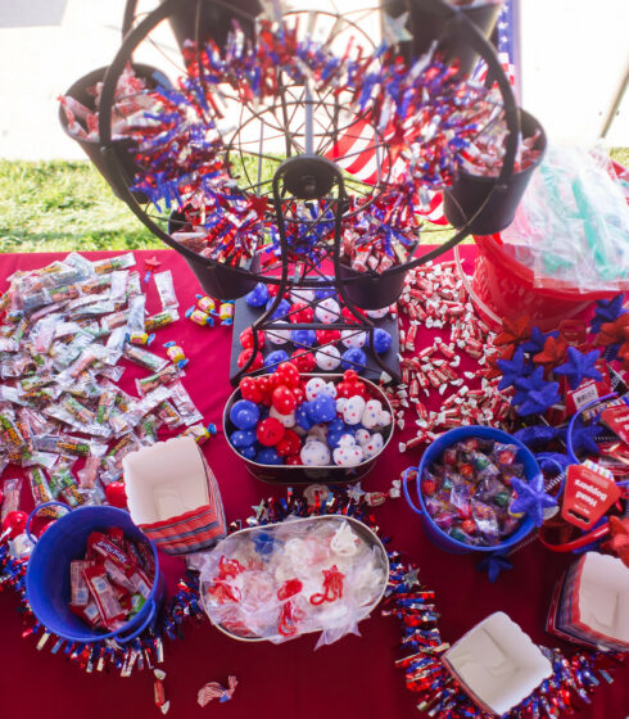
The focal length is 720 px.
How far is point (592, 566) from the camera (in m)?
0.81
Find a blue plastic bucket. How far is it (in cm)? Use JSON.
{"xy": [58, 573], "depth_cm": 81.0}
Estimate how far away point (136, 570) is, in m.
0.84
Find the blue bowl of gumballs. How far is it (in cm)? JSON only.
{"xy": [308, 425], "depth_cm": 91.1}
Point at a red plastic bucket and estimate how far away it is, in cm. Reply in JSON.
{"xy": [521, 292], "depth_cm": 98.4}
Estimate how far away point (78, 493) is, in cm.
94.1
